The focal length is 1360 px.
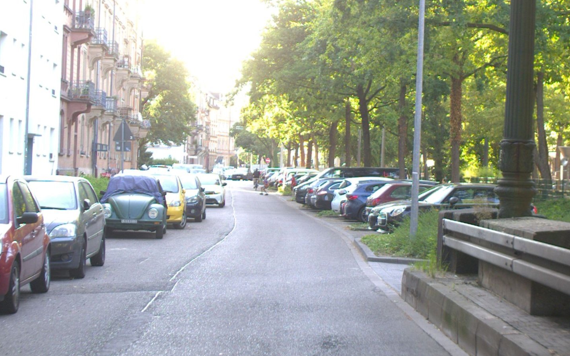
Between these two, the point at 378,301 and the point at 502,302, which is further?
the point at 378,301

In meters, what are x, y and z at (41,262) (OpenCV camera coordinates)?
(-2.74, 0.94, 15.23)

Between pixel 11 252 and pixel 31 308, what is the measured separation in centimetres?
141

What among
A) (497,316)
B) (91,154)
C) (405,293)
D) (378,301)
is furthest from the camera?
(91,154)

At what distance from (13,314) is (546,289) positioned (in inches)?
235

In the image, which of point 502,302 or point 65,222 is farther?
point 65,222

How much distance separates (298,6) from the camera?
202ft

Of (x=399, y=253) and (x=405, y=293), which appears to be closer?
(x=405, y=293)

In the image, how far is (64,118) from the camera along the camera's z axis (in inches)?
2476

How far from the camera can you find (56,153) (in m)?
61.0

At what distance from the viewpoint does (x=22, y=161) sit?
167 feet

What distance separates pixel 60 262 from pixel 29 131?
36106mm

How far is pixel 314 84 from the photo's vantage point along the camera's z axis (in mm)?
67774

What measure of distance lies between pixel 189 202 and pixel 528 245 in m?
25.1

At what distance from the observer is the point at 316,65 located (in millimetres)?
60694

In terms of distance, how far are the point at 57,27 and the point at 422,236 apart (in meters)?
36.4

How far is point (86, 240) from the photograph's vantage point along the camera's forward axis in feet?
62.1

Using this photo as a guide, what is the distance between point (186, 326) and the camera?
1356 centimetres

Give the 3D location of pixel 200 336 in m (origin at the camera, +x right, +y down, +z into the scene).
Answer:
(-0.80, 1.48, 12.81)

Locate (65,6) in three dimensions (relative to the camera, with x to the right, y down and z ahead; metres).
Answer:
(-9.94, -7.72, 61.45)

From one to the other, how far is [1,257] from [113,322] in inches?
52.8

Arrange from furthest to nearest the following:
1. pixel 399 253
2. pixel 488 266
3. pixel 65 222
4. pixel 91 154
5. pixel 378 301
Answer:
1. pixel 91 154
2. pixel 399 253
3. pixel 65 222
4. pixel 378 301
5. pixel 488 266

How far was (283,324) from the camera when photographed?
13905mm
